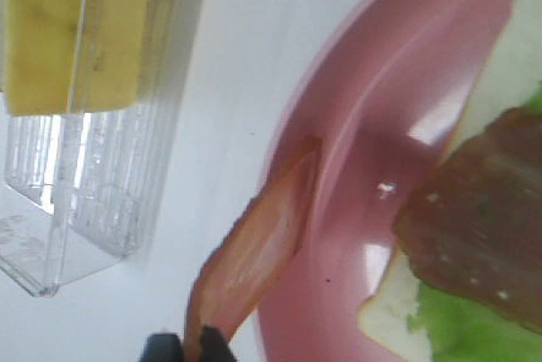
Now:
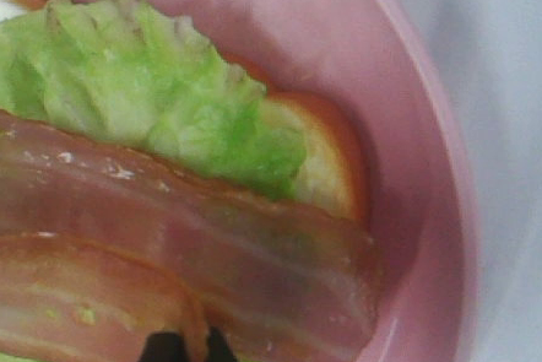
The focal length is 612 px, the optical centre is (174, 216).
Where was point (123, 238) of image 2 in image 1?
out of view
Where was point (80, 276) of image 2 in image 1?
out of view
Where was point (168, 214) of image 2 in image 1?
out of view
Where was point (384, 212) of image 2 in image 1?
out of view
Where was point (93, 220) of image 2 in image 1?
out of view
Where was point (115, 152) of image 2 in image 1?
out of view
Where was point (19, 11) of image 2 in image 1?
out of view
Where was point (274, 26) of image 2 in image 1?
out of view
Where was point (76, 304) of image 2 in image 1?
out of view
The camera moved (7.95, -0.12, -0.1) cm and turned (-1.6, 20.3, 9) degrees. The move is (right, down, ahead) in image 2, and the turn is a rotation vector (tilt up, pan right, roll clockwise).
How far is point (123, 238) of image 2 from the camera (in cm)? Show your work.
Match in image 1: out of view, so can't triangulate
Depth ≈ 13.8 cm
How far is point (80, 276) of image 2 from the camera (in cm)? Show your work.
Match in image 1: out of view, so can't triangulate
Depth ≈ 12.9 cm
